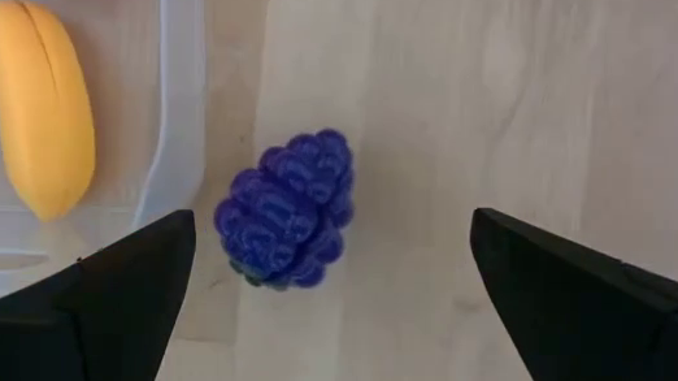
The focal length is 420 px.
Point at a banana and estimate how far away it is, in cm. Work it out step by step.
Pixel: (25, 46)
Edges: (17, 0), (65, 214)
Span in the image = √((65 − 17)² + (214 − 0)²) = 219 px
True span ≈ 8.9 cm
Depth = focal length × true span / span in the image = 420 × 8.9 / 219 = 17.1 cm
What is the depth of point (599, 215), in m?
0.181
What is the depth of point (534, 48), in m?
0.182
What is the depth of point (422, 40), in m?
0.185
